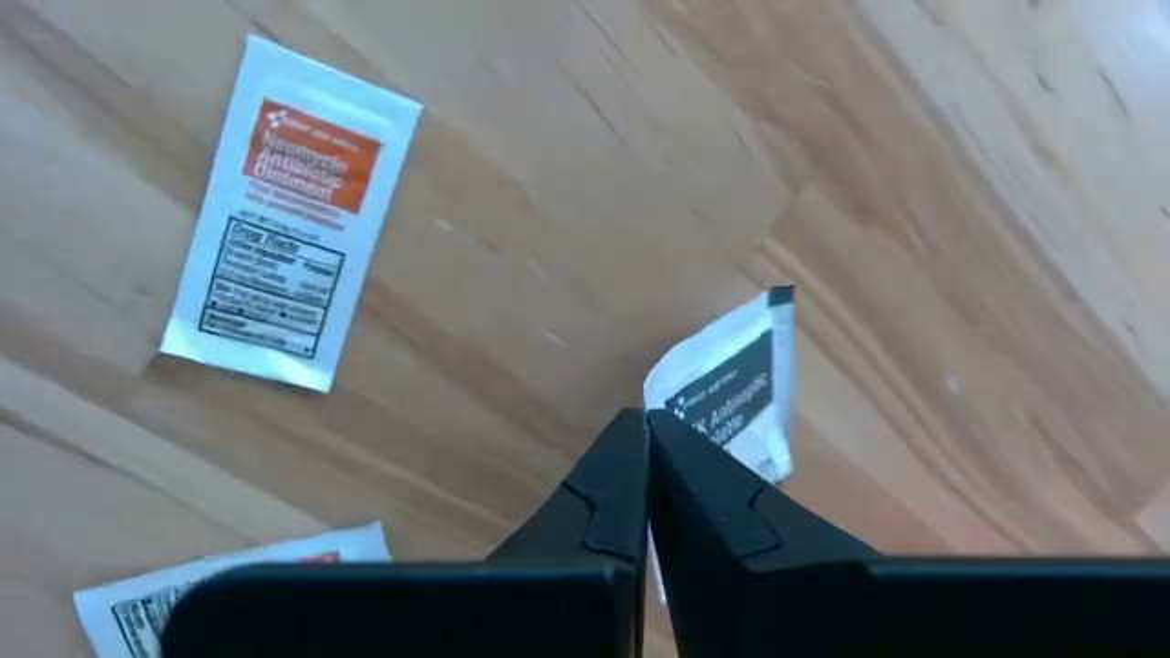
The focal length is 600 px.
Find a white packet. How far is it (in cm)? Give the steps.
Pixel: (319, 128)
Opposite edges: (247, 371), (336, 69)
Apparent size = sqrt((336 - 247)^2 + (371 - 69)^2) = 315 px
True size: about 6.7 cm
Depth = focal length * true size / apparent size = 600 * 6.7 / 315 = 12.8 cm
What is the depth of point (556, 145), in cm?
13.1
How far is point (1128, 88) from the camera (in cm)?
16.5
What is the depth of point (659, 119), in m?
0.135
